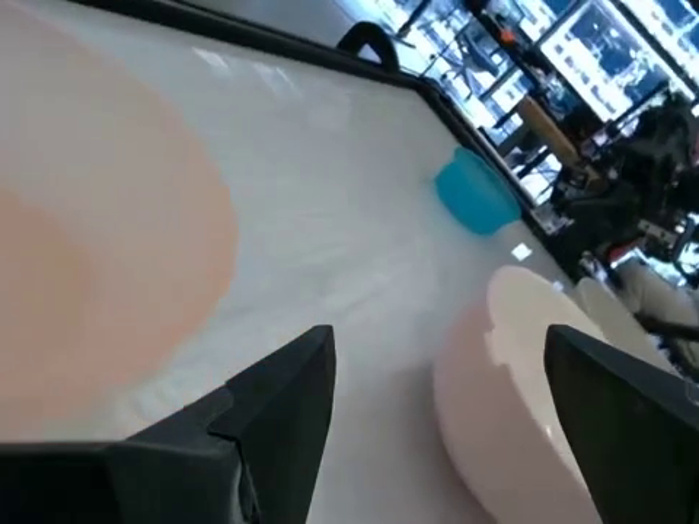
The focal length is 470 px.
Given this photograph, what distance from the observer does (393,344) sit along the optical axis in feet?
1.108

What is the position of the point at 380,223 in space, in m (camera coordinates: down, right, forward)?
(-0.036, 0.030, 0.438)

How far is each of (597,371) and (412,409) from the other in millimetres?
242

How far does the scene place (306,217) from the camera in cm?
36.1

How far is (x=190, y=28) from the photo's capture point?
0.416m

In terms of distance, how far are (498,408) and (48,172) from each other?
0.242 m

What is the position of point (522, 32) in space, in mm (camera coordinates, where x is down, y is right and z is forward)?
(-1795, 1350, 3564)

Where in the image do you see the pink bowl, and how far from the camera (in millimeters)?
(60, 277), 205 millimeters

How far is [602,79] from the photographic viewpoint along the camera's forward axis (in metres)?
3.397

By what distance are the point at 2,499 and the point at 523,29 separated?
4.208 meters

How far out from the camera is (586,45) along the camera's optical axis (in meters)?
3.405

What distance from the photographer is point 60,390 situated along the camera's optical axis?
0.178 m

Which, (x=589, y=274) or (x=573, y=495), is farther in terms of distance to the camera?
(x=589, y=274)

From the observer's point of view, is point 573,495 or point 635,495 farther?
point 573,495

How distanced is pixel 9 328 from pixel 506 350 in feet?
0.689

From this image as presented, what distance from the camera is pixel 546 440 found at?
0.207 m

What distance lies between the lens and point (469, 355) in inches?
9.64

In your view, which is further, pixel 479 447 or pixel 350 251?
pixel 350 251
